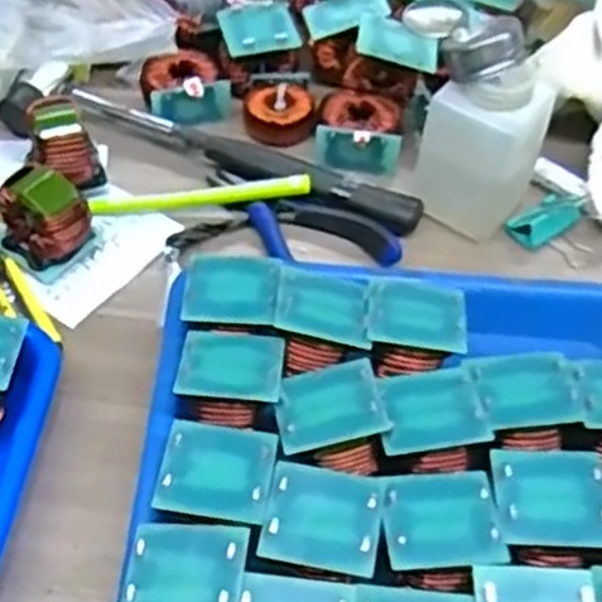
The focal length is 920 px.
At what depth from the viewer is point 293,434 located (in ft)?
1.318

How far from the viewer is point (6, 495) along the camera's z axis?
394mm

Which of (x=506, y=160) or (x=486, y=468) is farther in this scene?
(x=506, y=160)

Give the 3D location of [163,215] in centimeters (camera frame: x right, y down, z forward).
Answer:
(-8.2, -5.1, 55.1)

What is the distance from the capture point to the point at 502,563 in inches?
14.33

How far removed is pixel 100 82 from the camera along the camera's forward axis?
0.631 meters

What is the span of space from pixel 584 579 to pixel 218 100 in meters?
0.375

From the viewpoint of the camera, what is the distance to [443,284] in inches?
18.73

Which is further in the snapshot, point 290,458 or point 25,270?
point 25,270

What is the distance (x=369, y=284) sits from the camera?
46.4 cm

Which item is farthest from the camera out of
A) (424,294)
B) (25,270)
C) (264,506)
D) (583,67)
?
(583,67)

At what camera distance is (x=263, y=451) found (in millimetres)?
390

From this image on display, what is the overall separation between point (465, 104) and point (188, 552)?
284 mm

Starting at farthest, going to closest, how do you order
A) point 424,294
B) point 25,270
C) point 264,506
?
point 25,270 > point 424,294 > point 264,506

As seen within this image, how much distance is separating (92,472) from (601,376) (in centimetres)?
24.4

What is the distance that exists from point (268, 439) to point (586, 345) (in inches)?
7.14

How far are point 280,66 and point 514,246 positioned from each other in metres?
0.196

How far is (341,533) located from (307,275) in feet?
0.466

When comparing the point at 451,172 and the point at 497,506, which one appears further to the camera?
the point at 451,172

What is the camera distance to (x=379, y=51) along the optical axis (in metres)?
0.583

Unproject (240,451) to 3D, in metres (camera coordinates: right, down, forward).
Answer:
(-0.026, 0.065, 0.394)

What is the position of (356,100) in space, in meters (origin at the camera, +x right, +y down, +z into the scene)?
(0.034, -0.124, 0.590)

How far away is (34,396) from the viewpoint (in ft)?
1.401
